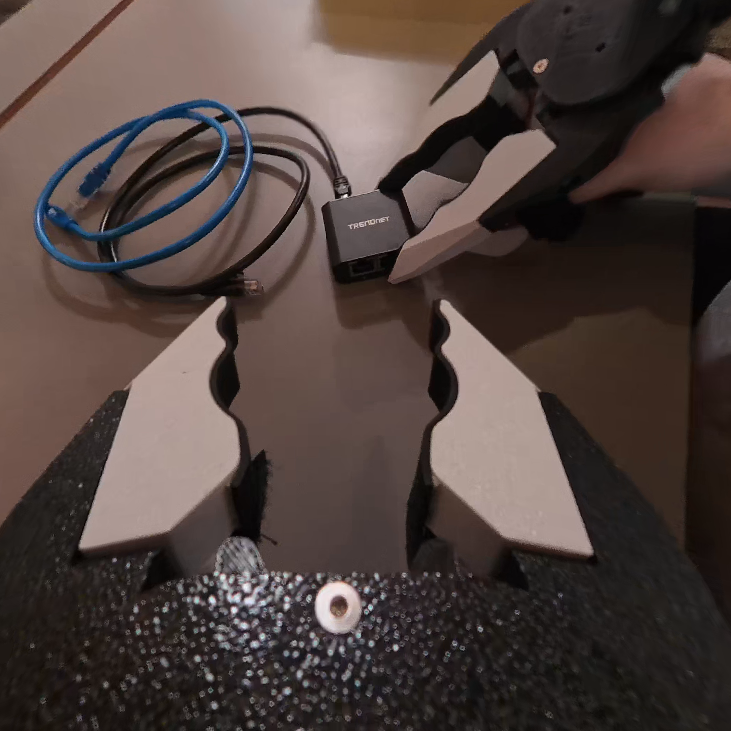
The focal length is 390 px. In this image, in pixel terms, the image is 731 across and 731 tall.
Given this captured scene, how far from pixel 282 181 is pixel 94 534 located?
0.27 metres

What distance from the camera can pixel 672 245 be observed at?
22.9cm

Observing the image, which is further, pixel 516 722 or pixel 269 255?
pixel 269 255

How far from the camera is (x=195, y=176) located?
0.29m

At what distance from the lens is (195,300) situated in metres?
0.24

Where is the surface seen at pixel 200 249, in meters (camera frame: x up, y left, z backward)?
(0.082, 0.117, -0.257)

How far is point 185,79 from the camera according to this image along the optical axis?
341mm

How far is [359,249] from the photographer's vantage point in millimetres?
219

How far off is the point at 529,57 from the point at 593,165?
0.06 metres

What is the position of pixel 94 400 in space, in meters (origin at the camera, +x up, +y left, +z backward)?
(-0.020, 0.162, -0.218)

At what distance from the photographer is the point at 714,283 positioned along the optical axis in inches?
10.44

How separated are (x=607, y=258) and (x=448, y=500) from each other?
0.709ft

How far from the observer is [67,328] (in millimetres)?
240

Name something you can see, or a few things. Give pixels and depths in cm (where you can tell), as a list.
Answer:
- small black switch (364, 234): 22.3 cm
- coiled blue cord (92, 181)
- brown table (21, 375): 22.8 cm

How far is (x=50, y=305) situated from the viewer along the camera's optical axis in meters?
0.25

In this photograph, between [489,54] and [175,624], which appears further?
[489,54]

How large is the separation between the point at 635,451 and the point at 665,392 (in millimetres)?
35

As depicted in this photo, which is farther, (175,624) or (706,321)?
(706,321)
